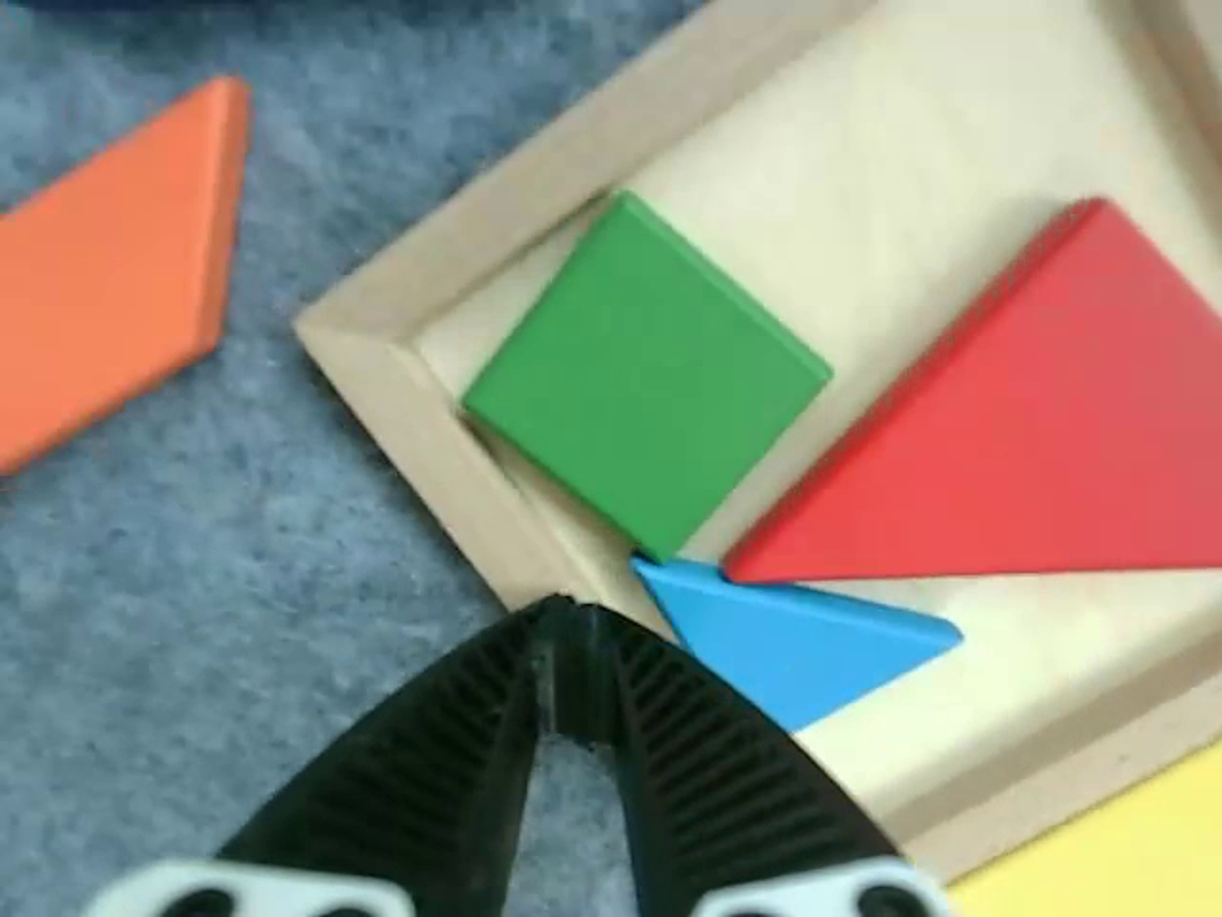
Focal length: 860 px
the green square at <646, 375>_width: 3.6 cm
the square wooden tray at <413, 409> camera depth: 11.5 cm
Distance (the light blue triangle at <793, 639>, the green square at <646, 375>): 4.3 cm
